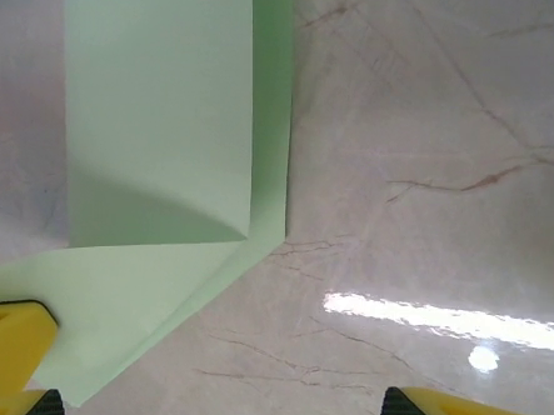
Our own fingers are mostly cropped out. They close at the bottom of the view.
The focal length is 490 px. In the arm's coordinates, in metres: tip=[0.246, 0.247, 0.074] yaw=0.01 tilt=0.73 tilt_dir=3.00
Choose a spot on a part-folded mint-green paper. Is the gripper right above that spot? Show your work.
Part-folded mint-green paper: at (179, 10)
Where the gripper would land: (372, 290)
Gap right in the picture ≈ -0.068 m
Gap up in the picture ≈ 0.075 m
Picture right, in the arm's axes = (cos(yaw), sin(yaw)) = (cos(0.01), sin(0.01)) = (1.000, 0.010)
Picture up, in the arm's axes = (-sin(yaw), cos(yaw)) = (-0.010, 1.000)
Move = gap right × picture right + gap up × picture up = -0.068 × (1.000, 0.010) + 0.075 × (-0.010, 1.000) = (-0.069, 0.074) m
Goal = tip + move = (0.246, 0.247) + (-0.069, 0.074) = (0.177, 0.321) m
Distance to move = √((-0.069)² + 0.074²) = 0.101 m
Lined up (within 0.02 m)? 0.101 ≥ 0.02, so no
